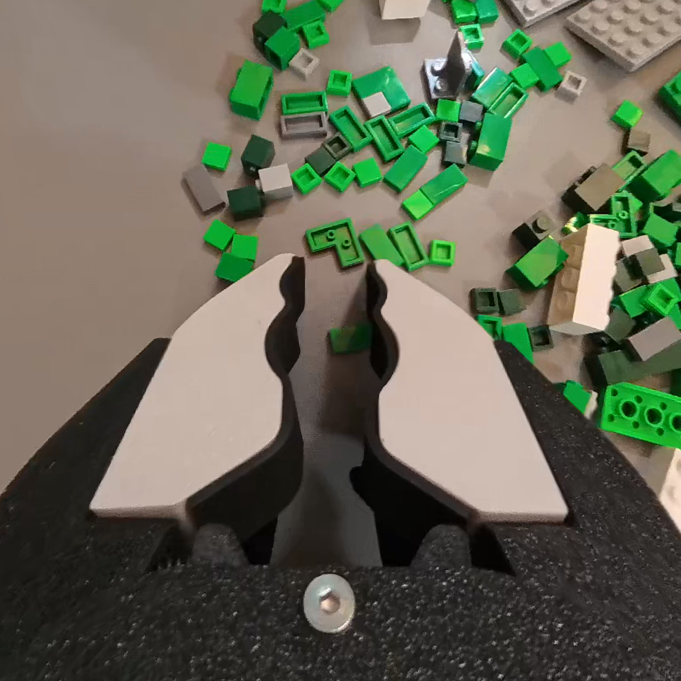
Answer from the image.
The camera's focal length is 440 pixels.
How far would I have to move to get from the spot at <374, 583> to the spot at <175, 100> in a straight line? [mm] Estimated: 158 mm.
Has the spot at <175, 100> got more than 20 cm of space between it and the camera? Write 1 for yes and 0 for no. 0
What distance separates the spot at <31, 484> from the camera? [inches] Maybe 2.6 in.
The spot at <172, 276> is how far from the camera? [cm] I'd say 14.2 cm.
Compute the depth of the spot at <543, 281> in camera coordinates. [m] It's about 0.143 m away.
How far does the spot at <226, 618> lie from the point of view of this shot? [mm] I'd say 51 mm.
